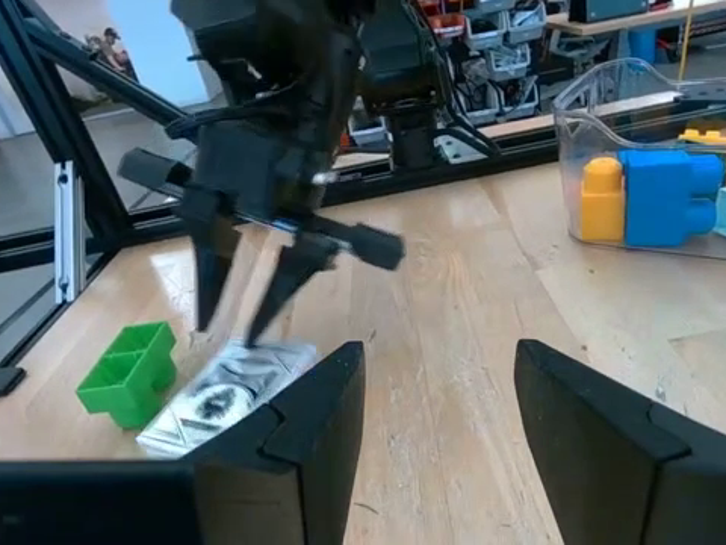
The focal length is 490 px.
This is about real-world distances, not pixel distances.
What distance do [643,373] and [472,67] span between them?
198.9cm

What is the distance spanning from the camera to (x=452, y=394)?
10.69 inches

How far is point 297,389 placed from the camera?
0.259ft

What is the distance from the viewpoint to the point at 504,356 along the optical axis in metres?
0.288

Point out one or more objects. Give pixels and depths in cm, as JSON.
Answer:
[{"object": "pack", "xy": [226, 386], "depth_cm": 29.1}]

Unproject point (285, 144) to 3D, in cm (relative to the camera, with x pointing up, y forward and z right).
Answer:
(6.9, 26.6, -4.2)

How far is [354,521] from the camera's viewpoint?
21.9 cm

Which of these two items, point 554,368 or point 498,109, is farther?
point 498,109

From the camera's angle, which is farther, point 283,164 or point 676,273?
point 676,273

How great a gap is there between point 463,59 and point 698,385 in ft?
6.569

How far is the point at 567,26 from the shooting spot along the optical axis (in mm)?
1880

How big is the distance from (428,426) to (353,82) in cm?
20.7

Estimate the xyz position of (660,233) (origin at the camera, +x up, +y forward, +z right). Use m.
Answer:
(0.028, 0.336, 0.214)

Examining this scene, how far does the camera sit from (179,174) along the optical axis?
31.3cm

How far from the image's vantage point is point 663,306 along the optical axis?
0.294 m

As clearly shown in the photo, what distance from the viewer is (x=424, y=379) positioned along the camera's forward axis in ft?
0.943

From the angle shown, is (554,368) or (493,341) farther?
(493,341)

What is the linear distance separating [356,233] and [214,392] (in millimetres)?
126
